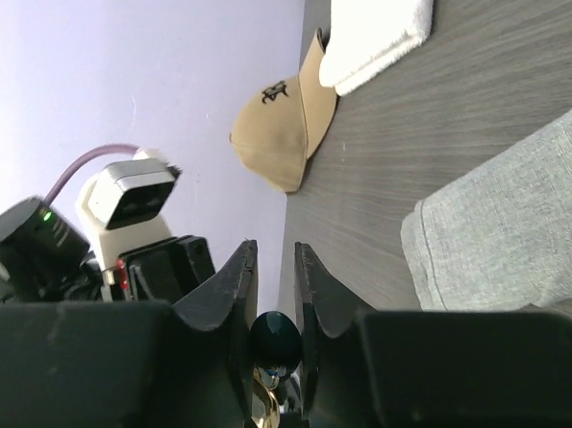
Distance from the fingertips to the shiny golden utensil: 0.125 meters.
